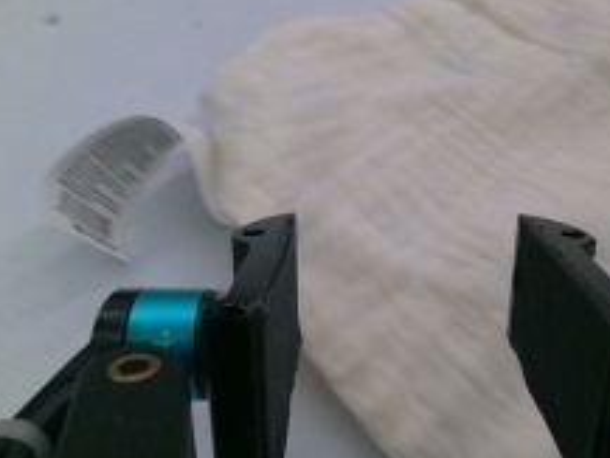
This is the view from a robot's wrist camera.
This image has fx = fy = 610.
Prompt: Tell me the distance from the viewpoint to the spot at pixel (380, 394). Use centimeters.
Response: Somewhere near 15.2 centimeters.

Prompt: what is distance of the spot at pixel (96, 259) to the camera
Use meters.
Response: Maybe 0.182 meters.

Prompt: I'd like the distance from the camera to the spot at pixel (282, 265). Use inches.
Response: Maybe 3.5 inches.

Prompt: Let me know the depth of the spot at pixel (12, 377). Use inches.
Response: The camera is 6.4 inches from the spot at pixel (12, 377).

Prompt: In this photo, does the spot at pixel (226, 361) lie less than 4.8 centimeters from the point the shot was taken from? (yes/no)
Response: No

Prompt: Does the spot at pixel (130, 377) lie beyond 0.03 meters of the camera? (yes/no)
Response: Yes

